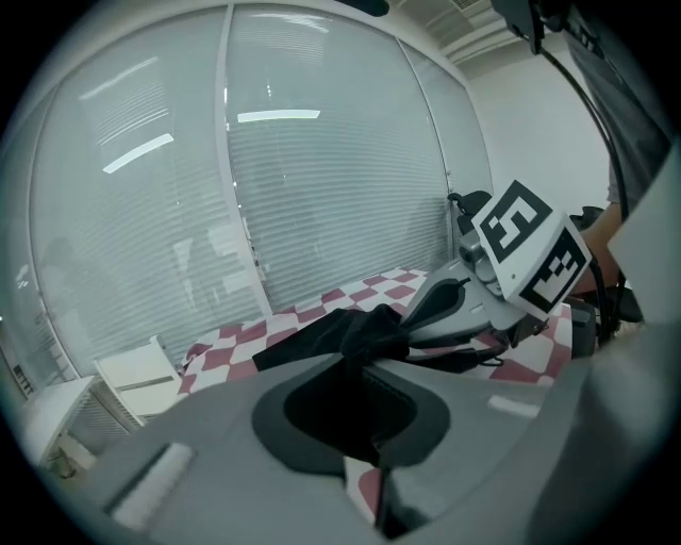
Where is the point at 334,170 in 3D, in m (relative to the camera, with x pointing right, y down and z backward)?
(-0.028, -0.357, -0.502)

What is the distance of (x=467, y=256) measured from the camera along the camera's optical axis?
4.83 inches

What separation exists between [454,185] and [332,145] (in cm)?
80.6

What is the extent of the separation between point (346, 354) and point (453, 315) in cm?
10.6

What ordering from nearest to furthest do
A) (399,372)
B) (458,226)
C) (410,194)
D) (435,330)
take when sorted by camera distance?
(399,372)
(435,330)
(410,194)
(458,226)

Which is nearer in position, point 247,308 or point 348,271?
point 247,308

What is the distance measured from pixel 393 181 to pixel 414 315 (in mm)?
631

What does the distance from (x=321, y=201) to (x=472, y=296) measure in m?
0.504

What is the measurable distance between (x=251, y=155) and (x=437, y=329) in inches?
23.68

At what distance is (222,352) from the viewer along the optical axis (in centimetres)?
32.4

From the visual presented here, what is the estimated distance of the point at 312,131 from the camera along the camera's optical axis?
43.7 cm

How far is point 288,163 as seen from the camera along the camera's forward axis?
43.5 cm

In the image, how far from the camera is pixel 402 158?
610 mm

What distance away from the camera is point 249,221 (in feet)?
1.388

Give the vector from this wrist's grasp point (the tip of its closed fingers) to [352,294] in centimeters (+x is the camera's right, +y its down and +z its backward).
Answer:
(2.5, 1.6, -41.1)

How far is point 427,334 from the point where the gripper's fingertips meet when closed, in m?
0.085

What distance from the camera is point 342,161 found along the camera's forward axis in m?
0.505

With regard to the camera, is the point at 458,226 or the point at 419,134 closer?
the point at 419,134

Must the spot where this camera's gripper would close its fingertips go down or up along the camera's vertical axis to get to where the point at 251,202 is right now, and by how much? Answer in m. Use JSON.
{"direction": "up", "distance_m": 0.263}

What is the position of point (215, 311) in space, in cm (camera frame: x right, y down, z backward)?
(-39.4, 11.8, -41.2)

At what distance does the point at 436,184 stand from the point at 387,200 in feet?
1.283

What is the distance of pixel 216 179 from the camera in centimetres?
34.8

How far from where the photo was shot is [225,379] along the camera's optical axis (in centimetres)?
24.6

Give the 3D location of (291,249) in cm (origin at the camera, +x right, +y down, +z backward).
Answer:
(-16.6, -7.6, -49.7)

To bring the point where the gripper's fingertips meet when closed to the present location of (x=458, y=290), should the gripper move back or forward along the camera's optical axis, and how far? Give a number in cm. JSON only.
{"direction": "forward", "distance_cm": 3.8}

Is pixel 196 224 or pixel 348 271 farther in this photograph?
pixel 348 271

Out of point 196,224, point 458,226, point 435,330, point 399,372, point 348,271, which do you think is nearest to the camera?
point 399,372
